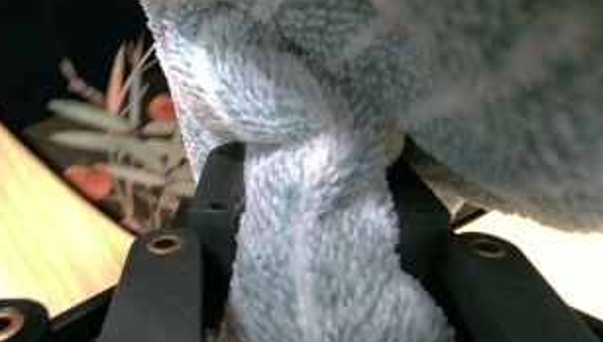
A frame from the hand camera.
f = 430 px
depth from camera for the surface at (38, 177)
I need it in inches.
7.0
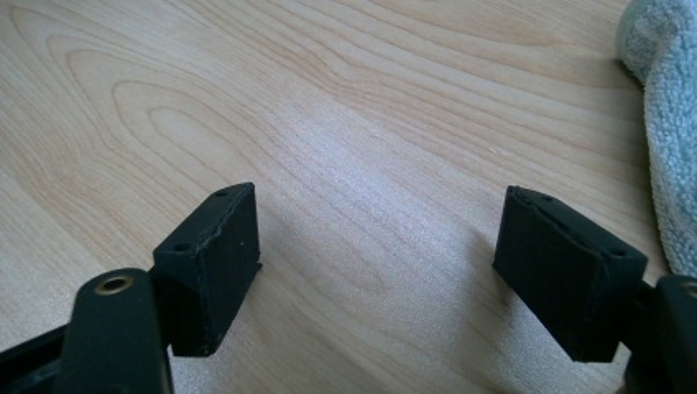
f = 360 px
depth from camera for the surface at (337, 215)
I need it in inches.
4.3
